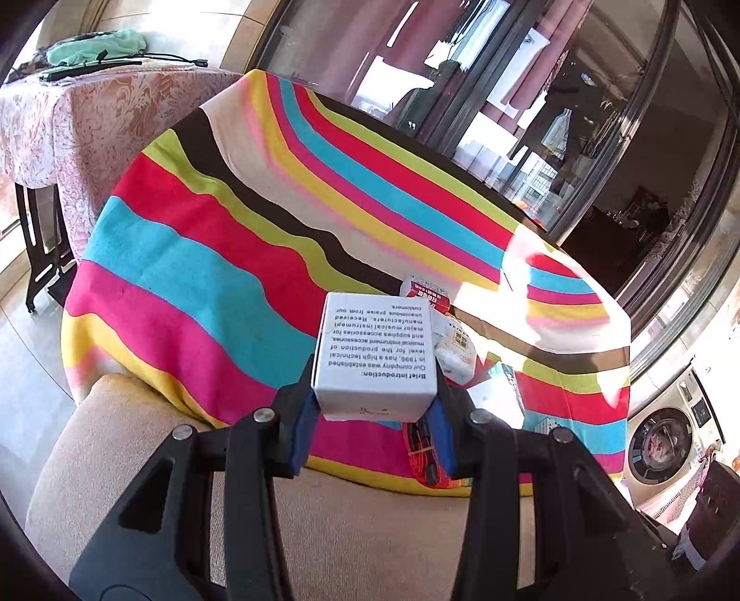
how far away is pixel (385, 350) from the camera in this shot
Answer:
9.3 centimeters
ok so the small white box at (377, 355) and the striped cloth at (194, 259), which one is further away from the camera in this shot
Answer:
The striped cloth
Estimate the depth separation of pixel (489, 245) relative to pixel (284, 368).
Answer:
36.4 centimeters
